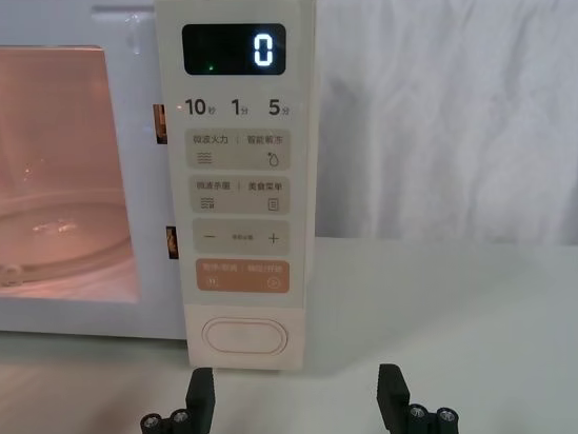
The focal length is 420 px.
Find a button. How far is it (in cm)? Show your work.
Pixel: (238, 335)
Opposite edges: (202, 334), (286, 337)
Span in the image = √((286 − 202)² + (337 − 334)²) = 84 px
Physical span ≈ 5.7 cm
Depth = focal length × physical span / span in the image = 420 × 5.7 / 84 = 28.5 cm
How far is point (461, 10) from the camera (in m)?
0.503
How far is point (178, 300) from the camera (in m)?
0.274
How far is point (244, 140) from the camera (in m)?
0.227
